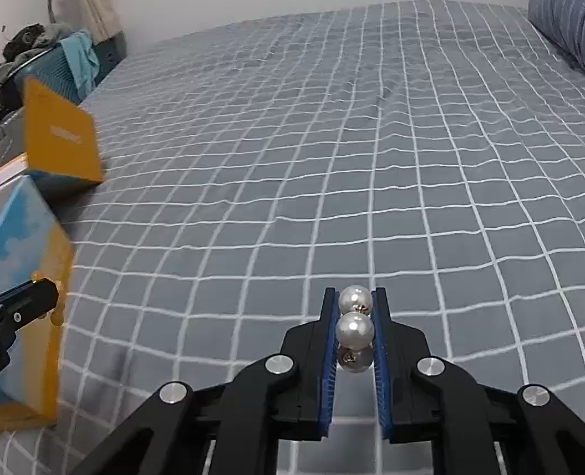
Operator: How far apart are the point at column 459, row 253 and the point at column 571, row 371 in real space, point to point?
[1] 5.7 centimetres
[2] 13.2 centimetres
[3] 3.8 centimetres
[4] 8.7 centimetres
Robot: 2
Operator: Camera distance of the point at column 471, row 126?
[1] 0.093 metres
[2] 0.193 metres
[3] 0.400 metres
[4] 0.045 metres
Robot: 3
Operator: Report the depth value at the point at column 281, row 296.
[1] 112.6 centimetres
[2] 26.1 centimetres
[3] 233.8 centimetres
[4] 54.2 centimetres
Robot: 2
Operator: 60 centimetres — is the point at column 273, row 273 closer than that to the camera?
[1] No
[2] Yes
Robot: 2
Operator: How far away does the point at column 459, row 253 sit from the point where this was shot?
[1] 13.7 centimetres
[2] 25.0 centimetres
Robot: 2
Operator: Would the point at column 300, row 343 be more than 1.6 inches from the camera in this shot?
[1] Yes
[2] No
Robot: 1
